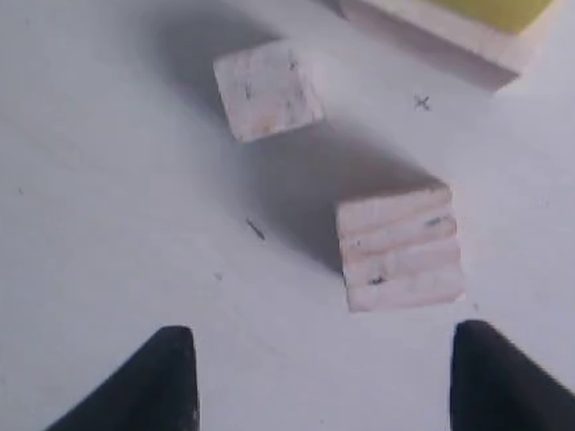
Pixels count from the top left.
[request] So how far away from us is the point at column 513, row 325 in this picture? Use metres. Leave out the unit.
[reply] 0.312
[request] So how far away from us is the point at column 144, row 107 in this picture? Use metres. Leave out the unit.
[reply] 0.338
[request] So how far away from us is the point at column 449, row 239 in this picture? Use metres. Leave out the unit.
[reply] 0.265
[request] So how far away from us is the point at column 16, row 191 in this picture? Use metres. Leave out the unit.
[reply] 0.357
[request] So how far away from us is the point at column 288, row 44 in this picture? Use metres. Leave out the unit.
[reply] 0.281
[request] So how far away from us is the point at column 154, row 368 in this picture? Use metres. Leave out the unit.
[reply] 0.097
